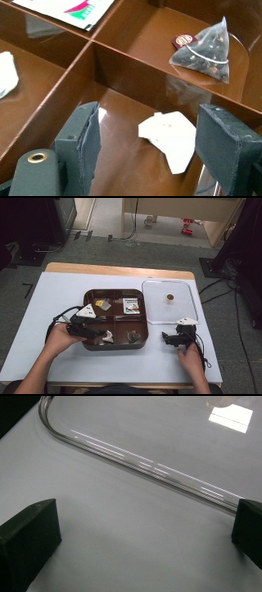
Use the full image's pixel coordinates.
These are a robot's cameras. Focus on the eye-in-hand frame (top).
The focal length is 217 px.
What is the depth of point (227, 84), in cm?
19.7
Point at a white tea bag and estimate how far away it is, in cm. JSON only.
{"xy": [170, 137], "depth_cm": 15.1}
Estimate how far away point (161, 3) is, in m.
0.228
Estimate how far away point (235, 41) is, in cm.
22.1
